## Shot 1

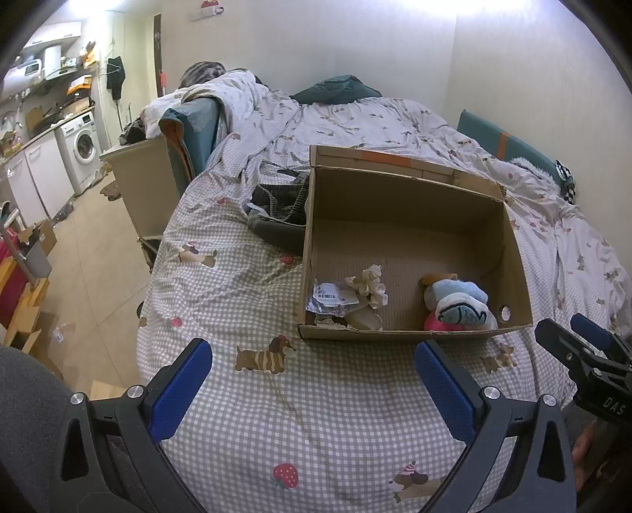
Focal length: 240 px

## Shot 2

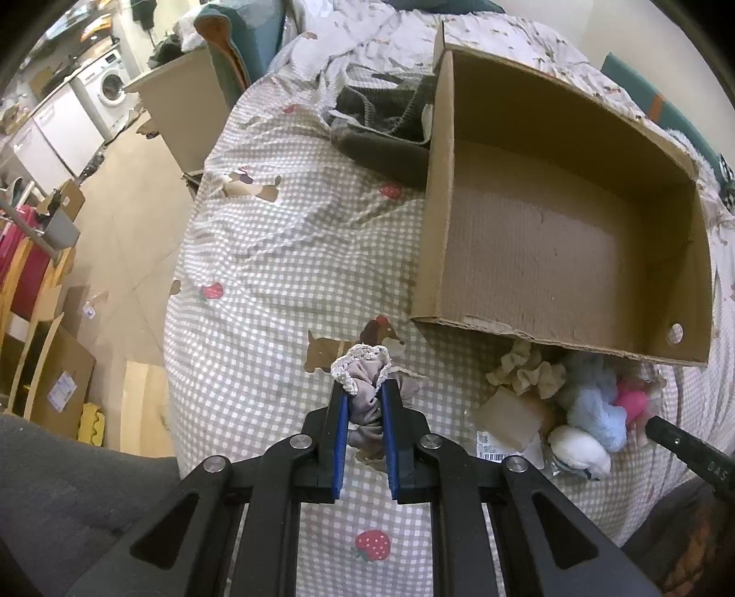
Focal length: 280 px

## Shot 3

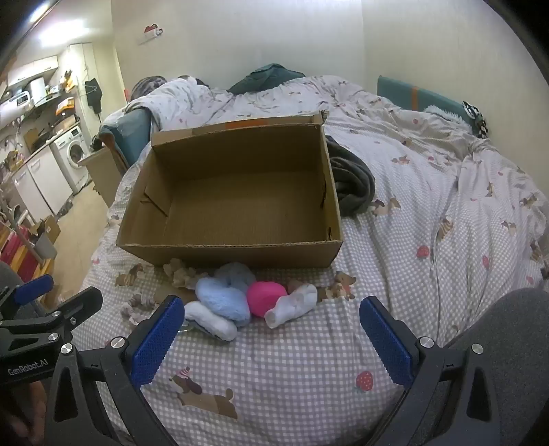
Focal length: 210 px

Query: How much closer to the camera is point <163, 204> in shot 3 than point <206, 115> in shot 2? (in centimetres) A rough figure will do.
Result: 19 cm
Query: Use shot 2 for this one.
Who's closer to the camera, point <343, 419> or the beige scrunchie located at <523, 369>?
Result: Point <343, 419>
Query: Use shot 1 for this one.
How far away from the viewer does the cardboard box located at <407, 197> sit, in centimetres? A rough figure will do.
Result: Approx. 29 cm
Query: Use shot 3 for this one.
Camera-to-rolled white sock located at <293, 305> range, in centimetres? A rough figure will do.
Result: Approx. 21 cm
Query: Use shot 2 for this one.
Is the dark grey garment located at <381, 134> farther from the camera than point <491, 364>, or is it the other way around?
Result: The dark grey garment located at <381, 134>
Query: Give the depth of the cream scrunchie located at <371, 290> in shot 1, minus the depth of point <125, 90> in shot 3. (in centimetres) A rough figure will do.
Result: -86 cm
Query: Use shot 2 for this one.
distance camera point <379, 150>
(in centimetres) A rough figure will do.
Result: Approx. 23 cm
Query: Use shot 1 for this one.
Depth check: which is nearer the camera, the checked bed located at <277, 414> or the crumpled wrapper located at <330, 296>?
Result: The checked bed
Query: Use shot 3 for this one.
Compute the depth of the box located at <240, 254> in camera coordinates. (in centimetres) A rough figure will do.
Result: Approx. 23 cm
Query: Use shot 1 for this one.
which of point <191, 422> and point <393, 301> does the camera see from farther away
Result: Point <393, 301>
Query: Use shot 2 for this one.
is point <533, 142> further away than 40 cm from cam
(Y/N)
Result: N
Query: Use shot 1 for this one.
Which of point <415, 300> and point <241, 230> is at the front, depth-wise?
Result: Point <415, 300>
